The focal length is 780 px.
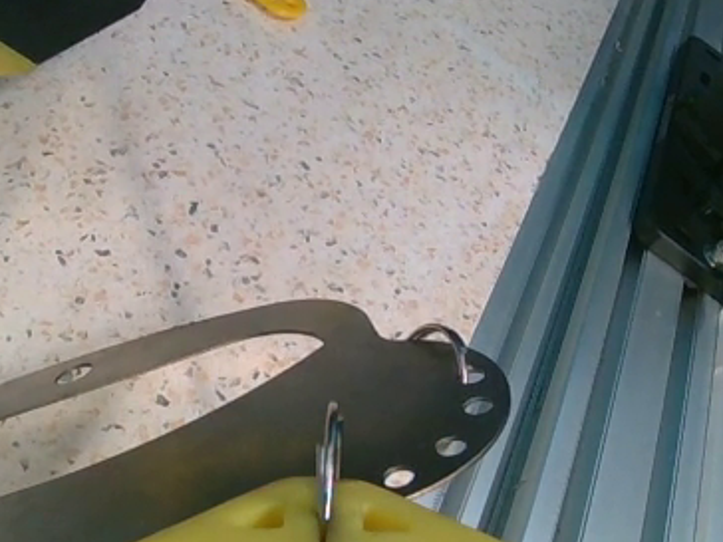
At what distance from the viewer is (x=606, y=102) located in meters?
0.393

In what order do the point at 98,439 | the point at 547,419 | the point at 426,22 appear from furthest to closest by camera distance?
the point at 426,22
the point at 547,419
the point at 98,439

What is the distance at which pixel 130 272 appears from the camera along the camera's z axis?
0.213 meters

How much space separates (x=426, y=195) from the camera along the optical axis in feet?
0.944

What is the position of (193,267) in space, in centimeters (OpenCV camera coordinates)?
(-4.9, -0.1, 22.3)

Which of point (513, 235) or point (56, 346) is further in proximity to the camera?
point (513, 235)

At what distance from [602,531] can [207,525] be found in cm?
19.7

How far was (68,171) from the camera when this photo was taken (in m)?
0.220

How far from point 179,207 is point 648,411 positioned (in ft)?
0.590

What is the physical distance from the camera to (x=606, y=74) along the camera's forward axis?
0.409m

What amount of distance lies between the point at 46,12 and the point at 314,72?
0.134 metres

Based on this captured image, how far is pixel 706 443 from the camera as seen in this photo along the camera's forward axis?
0.942 feet

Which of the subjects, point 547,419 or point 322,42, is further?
point 322,42

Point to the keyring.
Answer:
(330, 461)

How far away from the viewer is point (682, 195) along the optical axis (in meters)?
0.358

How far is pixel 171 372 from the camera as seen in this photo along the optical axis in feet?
0.666

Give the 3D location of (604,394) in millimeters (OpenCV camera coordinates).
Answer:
(85, 43, 280)

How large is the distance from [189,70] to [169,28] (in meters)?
0.020
